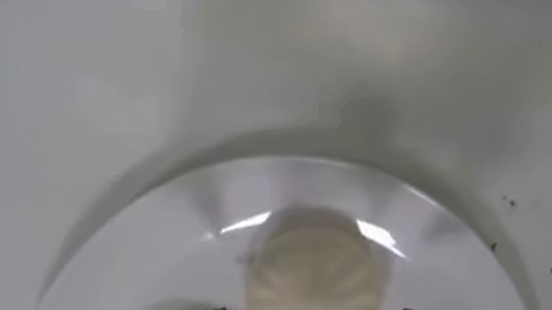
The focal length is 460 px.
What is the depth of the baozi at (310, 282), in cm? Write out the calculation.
Physical span ≈ 8.7 cm
Opposite edges: (245, 282), (386, 282)
Span in the image = 386 - 245 = 141 px
Depth = focal length · physical span / span in the image = 460 · 8.7 / 141 = 28.4 cm
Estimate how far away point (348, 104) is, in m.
0.293
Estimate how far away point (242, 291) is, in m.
0.281
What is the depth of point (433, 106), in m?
0.297
